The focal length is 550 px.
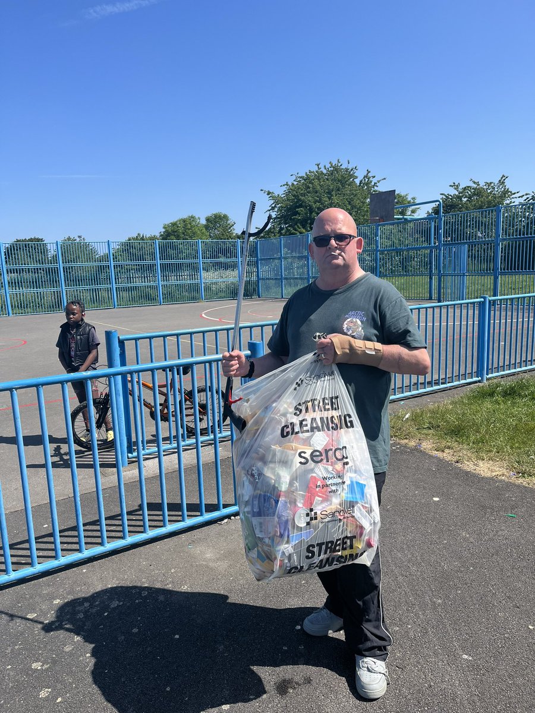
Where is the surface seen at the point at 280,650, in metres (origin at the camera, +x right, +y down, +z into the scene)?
(0.07, 1.43, 2.67)

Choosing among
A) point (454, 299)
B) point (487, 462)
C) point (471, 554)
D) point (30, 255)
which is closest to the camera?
point (471, 554)

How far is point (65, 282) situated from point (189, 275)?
253 inches

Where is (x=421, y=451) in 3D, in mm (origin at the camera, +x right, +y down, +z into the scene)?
(1484, 915, 5293)

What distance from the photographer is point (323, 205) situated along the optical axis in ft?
150

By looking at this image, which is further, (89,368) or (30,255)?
(30,255)

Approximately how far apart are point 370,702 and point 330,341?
1.55 m

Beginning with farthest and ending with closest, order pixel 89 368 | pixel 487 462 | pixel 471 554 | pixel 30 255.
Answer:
pixel 30 255
pixel 89 368
pixel 487 462
pixel 471 554

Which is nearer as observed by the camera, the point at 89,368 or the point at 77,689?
the point at 77,689

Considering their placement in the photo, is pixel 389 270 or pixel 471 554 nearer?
pixel 471 554

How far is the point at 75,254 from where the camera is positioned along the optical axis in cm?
2700

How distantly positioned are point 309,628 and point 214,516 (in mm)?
1404

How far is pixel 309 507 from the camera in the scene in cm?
213

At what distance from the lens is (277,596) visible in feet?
10.2

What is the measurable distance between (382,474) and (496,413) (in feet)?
13.6

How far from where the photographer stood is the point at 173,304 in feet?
96.0

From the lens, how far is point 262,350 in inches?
168

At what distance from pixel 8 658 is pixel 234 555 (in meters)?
1.39

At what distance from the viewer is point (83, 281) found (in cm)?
2744

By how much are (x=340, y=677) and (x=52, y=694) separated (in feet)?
4.23

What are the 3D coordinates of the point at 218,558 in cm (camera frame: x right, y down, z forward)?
(-32, 131, 355)

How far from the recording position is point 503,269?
18859 millimetres

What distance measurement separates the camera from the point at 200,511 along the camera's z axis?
4.12m
